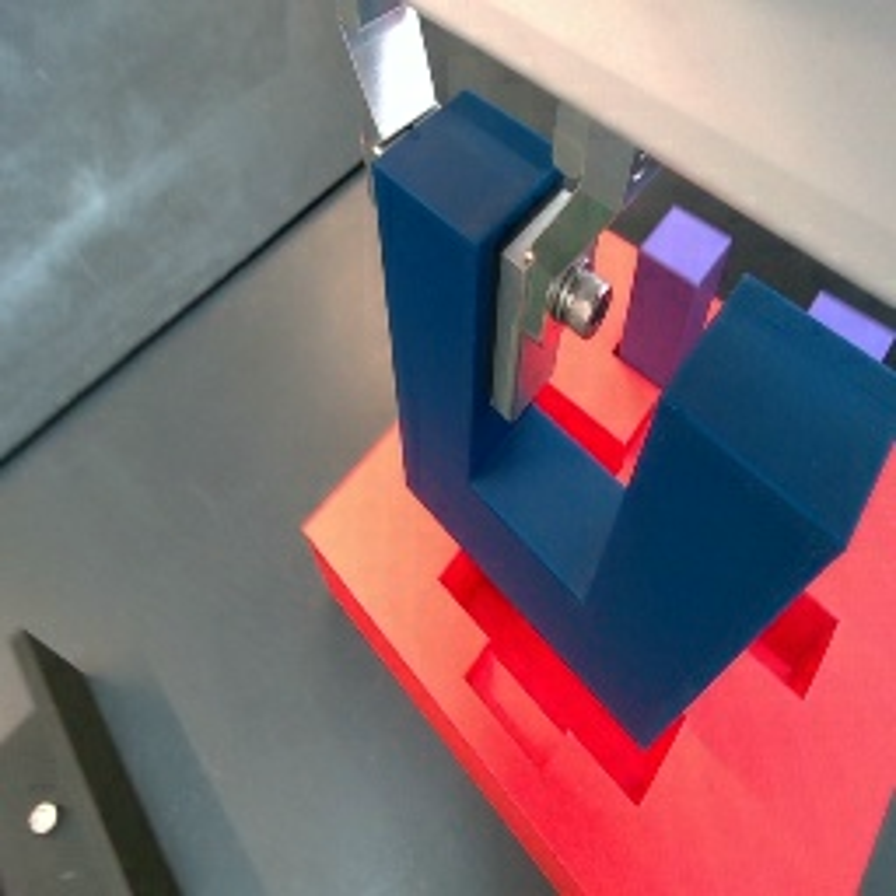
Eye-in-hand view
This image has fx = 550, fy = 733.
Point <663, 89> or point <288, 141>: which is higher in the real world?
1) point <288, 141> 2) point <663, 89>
2) point <663, 89>
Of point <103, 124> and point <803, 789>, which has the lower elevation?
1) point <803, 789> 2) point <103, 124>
1) point <803, 789>
